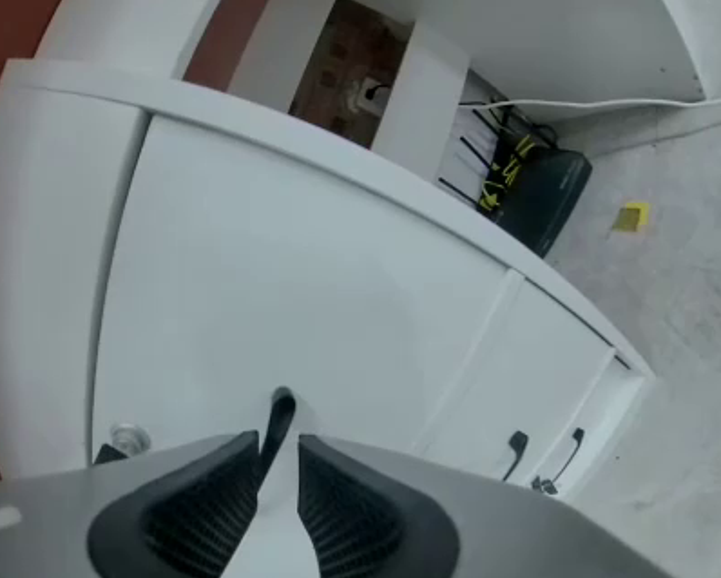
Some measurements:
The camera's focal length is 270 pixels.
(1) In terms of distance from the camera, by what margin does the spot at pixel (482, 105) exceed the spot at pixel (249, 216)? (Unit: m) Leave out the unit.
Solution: 0.516
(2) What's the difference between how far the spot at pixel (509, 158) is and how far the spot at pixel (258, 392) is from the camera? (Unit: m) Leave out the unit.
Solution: 0.604
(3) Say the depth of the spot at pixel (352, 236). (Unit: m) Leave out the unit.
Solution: 0.112
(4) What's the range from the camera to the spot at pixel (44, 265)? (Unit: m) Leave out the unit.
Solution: 0.058
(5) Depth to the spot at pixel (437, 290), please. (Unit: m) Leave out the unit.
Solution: 0.130
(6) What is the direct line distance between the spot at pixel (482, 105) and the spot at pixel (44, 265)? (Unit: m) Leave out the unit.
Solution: 0.821
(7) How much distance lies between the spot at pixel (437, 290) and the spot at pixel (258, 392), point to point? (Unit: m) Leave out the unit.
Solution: 0.092
